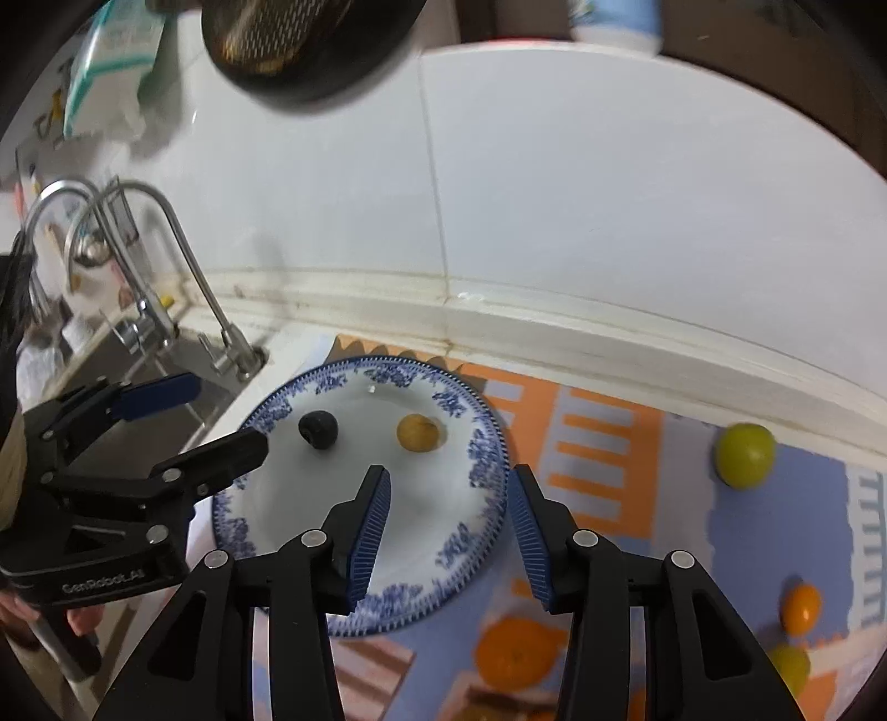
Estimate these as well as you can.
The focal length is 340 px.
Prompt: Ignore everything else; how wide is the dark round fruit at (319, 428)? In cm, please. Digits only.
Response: 3.0

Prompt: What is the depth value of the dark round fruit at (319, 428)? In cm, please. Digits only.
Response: 22.9

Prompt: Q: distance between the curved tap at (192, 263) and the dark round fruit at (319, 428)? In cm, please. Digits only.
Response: 21.0

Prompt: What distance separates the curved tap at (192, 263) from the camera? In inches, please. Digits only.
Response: 9.6

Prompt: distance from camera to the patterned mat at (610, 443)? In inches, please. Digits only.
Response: 8.7

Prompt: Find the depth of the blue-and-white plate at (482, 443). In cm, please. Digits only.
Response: 22.2

